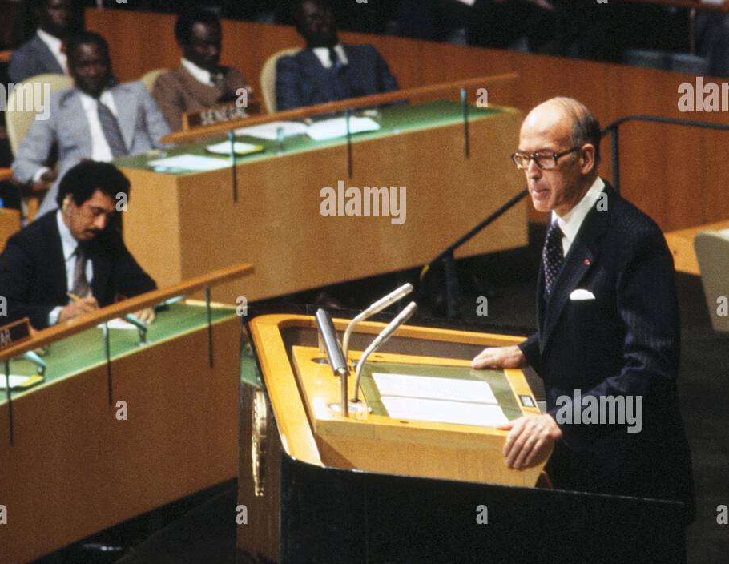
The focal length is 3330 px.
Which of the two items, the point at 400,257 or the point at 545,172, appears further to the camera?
the point at 400,257

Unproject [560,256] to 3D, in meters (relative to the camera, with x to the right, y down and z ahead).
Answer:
(0.37, -0.05, 6.23)

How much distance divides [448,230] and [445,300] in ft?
2.57

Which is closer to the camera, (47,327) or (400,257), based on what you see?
(47,327)

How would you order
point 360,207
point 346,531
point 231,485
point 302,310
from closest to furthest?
point 346,531 → point 302,310 → point 231,485 → point 360,207

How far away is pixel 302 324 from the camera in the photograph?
6666mm

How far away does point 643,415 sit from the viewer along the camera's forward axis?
586 cm

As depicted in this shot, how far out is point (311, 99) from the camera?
15615 millimetres

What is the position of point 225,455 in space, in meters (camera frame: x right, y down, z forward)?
(-0.46, 0.57, 10.92)

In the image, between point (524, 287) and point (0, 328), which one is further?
point (524, 287)

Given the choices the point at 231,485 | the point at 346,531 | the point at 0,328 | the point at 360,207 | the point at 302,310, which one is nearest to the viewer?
the point at 346,531

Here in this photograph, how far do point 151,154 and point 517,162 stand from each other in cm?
789

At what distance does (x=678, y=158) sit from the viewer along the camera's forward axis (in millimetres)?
15698

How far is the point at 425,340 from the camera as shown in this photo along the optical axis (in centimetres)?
663

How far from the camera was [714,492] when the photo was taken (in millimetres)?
9415

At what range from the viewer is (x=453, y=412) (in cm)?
572

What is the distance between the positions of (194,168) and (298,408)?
25.4 feet

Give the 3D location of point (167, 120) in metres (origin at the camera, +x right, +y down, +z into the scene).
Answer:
(-0.90, -0.74, 15.24)

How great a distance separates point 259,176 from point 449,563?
27.3ft

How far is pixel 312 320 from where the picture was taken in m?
6.71

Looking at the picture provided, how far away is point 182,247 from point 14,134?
2.05 m

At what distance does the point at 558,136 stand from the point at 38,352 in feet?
14.3

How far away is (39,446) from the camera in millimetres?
9537
